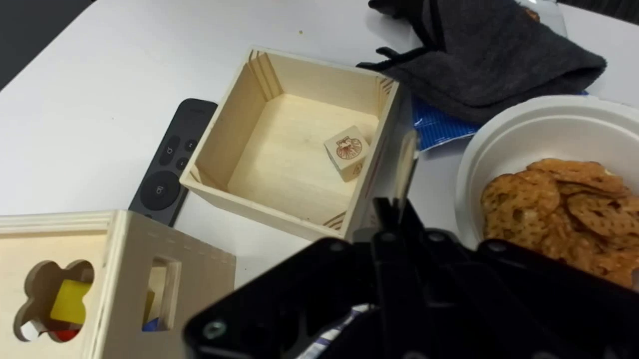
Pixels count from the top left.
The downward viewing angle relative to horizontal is 67 degrees.
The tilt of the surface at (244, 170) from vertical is 88 degrees.
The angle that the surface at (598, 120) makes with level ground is 64 degrees.
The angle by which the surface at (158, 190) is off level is 1 degree.
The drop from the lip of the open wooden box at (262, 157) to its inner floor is 0.058 m.
